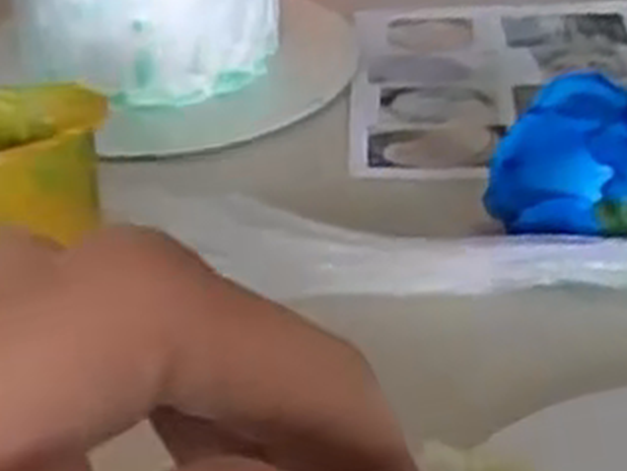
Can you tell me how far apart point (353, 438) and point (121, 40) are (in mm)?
585

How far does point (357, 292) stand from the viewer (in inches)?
23.08

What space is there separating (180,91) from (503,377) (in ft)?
0.832

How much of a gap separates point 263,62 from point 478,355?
252 millimetres

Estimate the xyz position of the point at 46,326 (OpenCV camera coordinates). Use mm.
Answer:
(-25, 9, 125)

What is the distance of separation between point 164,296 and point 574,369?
1.549 feet

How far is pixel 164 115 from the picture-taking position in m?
0.742

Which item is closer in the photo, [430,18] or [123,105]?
[123,105]

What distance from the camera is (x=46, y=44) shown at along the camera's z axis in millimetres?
732

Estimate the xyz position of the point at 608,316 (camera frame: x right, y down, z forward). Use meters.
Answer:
(0.123, 0.034, 0.576)

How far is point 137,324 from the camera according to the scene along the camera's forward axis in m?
0.130

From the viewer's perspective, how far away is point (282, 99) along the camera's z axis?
754 mm

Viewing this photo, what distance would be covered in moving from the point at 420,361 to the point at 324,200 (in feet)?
0.385

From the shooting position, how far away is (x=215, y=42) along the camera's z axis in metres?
0.732

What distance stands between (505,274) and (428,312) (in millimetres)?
43

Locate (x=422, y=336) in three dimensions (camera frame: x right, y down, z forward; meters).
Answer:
(0.048, 0.045, 0.599)

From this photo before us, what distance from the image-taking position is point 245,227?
59.4cm

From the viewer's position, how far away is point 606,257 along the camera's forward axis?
0.558 meters

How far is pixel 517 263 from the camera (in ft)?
1.871

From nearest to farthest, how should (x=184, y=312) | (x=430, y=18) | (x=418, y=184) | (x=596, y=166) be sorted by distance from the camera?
(x=184, y=312)
(x=596, y=166)
(x=418, y=184)
(x=430, y=18)

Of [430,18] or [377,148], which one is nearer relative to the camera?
[377,148]

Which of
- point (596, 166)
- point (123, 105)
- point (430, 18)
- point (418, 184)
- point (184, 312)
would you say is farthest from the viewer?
point (430, 18)

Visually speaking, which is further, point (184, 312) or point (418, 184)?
point (418, 184)
